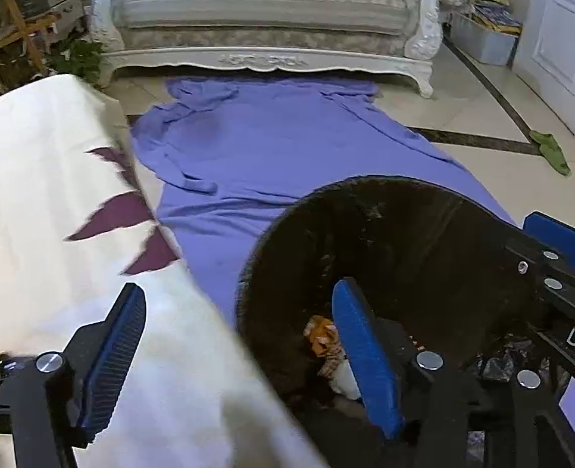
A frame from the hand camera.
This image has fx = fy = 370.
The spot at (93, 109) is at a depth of twenty-seven centimetres.
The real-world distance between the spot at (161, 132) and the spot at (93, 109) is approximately one hundred ten centimetres.
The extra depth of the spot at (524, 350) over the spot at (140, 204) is six centimetres.
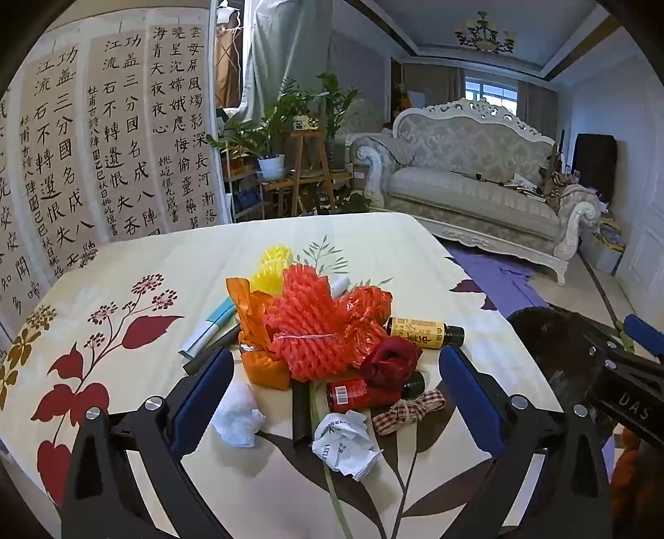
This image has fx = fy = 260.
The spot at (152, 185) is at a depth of eighty-one centimetres.
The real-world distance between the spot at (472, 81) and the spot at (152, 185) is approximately six hundred twenty-six centimetres.
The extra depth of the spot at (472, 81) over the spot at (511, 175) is two hundred eleven centimetres.
